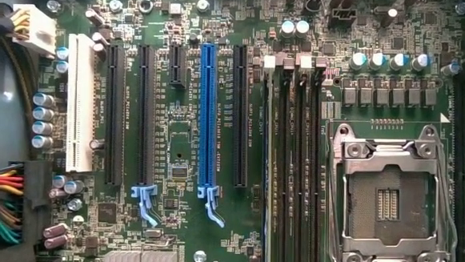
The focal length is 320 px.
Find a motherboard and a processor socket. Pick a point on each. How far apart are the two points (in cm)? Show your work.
Motherboard: pixel (283, 122), depth ≈ 20.7 cm
Processor socket: pixel (385, 195), depth ≈ 20.4 cm
Gap in the image plane ≈ 8.1 cm
Depth gap = 20.7 − 20.4 = 0.3 cm
Total distance = √(gap in the image plane² + depth gap²) = √(8.1² + 0.3²) = 8.1 cm
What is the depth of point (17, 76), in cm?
20.1
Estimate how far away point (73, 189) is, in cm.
20.0
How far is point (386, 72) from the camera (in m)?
0.208
